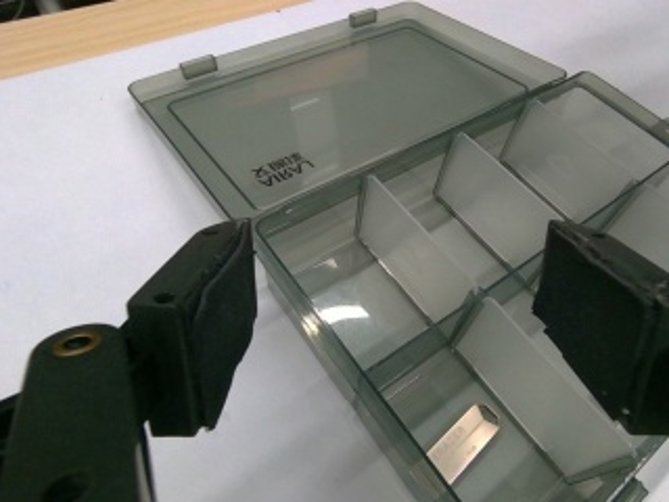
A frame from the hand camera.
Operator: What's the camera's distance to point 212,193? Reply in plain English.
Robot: The distance from the camera to point 212,193 is 0.203 m.
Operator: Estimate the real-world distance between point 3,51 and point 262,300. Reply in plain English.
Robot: A string stretched from point 3,51 to point 262,300 would measure 0.266 m.
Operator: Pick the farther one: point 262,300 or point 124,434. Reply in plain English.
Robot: Of point 262,300 and point 124,434, the one farther from the camera is point 262,300.
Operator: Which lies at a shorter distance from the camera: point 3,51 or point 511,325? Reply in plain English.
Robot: Of point 3,51 and point 511,325, nearest the camera position is point 511,325.
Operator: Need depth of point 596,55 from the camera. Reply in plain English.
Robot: The camera's distance to point 596,55 comes out to 0.314 m.
